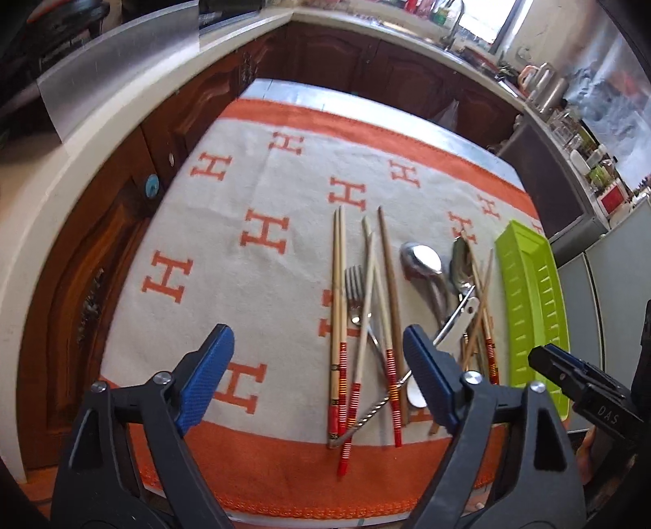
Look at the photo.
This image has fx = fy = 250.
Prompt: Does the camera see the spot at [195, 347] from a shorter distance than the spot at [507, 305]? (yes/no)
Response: Yes.

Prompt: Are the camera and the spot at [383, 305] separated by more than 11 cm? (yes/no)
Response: Yes.

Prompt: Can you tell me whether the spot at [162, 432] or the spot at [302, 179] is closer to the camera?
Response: The spot at [162, 432].

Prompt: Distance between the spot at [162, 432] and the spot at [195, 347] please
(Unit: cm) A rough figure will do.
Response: 16 cm.

